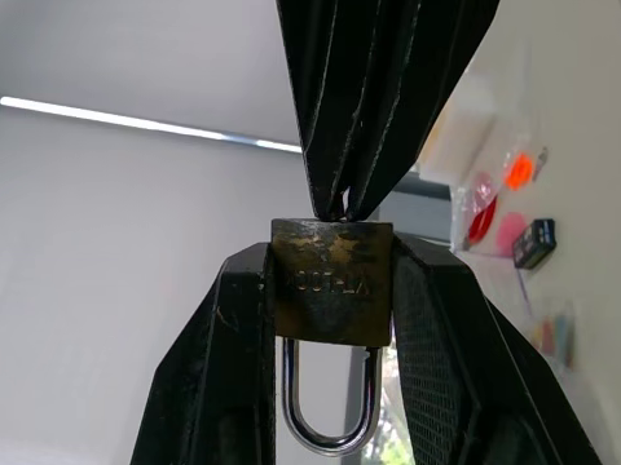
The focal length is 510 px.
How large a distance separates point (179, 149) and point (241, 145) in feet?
0.39

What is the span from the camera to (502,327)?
72 mm

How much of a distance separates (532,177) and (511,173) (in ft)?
0.17

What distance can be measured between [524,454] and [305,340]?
0.05m

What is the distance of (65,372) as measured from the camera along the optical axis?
31.16 inches

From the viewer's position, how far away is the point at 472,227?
0.65 metres

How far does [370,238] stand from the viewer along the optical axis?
3.82 inches

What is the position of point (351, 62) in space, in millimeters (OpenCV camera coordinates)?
(7, -27, 81)

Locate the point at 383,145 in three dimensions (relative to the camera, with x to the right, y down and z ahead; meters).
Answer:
(0.012, -0.015, 0.086)

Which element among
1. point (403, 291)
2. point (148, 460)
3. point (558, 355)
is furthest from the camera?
point (558, 355)

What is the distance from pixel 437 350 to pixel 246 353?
0.03 m

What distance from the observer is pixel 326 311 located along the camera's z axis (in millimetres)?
101

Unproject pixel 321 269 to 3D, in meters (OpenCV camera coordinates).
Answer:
(0.002, 0.007, 0.100)

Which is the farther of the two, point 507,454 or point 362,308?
point 362,308

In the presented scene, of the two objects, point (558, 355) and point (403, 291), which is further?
point (558, 355)

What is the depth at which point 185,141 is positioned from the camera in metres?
0.97

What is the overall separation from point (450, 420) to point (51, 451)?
848 mm

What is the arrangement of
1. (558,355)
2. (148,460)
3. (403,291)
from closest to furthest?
(148,460)
(403,291)
(558,355)

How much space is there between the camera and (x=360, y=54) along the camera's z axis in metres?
0.08

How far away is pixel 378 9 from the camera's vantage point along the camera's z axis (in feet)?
0.25

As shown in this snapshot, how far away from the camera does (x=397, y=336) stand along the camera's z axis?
94mm
